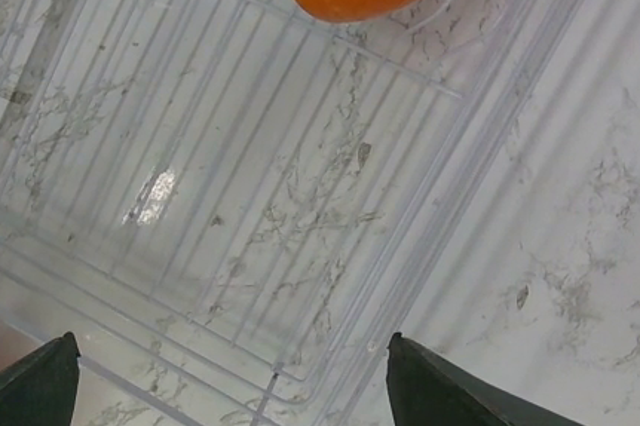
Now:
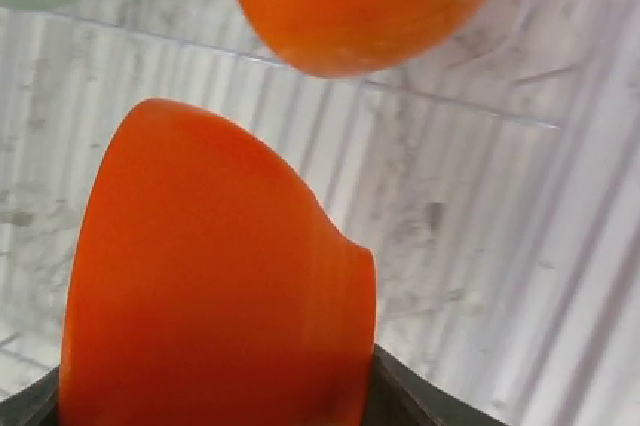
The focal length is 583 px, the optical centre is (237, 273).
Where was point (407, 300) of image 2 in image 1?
[332, 215]
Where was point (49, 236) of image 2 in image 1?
[41, 117]
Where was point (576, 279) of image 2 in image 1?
[455, 217]
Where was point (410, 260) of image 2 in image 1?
[340, 184]
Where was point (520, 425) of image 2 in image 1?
[397, 324]
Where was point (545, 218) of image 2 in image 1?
[441, 168]
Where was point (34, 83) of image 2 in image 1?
out of view
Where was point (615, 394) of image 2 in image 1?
[467, 307]
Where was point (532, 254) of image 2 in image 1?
[428, 193]
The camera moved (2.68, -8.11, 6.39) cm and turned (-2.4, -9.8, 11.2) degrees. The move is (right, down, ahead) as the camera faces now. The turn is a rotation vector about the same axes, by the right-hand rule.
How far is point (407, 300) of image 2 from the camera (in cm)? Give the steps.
Same point in image 1: (332, 215)
Lens distortion: small
With the camera's turn undone = (332, 215) rotated by (2.4, 9.8, -11.2) degrees = (422, 159)
Parallax in y = 159 − 300 = -141 px
Pixels from centre = 159 − 273 = -114 px
Depth = (focal length × move down − pixels from centre × move ahead) ÷ parallax = (583 × (-8.11) − (-114) × 6.39) ÷ (-141) = (-4728.13 − (-728.46)) ÷ (-141) = -3999.67 ÷ (-141) = 28.4 cm
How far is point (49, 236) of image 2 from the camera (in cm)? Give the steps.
Same point in image 1: (41, 117)
Lens distortion: small
With the camera's turn undone = (41, 117) rotated by (2.4, 9.8, -11.2) degrees = (117, 129)
Parallax in y = 129 − 236 = -107 px
Pixels from centre = 129 − 273 = -144 px
Depth = (focal length × move down − pixels from centre × move ahead) ÷ parallax = (583 × (-8.11) − (-144) × 6.39) ÷ (-107) = (-4728.13 − (-920.16)) ÷ (-107) = -3807.97 ÷ (-107) = 35.6 cm
